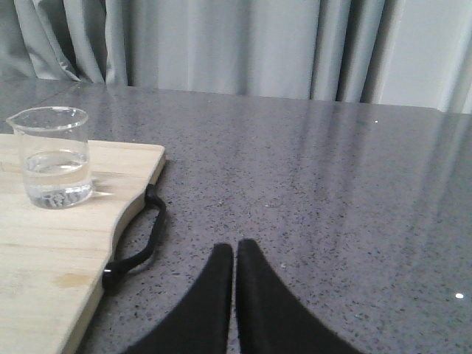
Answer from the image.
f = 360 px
**Looking at the wrist feed, should the fingers be moved up or down to point at the black strap handle @ (115, 269)? Answer in a sentence.**
In the camera picture, the jaws need to travel toward the black strap handle @ (115, 269) by going down.

**Let me know the depth of the black strap handle @ (115, 269). Answer in a sentence.**
In this image, the depth of the black strap handle @ (115, 269) is roughly 210 millimetres.

**In which direction and by how much should the end effector translate sideways to align with the black strap handle @ (115, 269)? Answer in a sentence.**
Laterally, the black strap handle @ (115, 269) lies away from the gripper tips by 71 millimetres to the left.

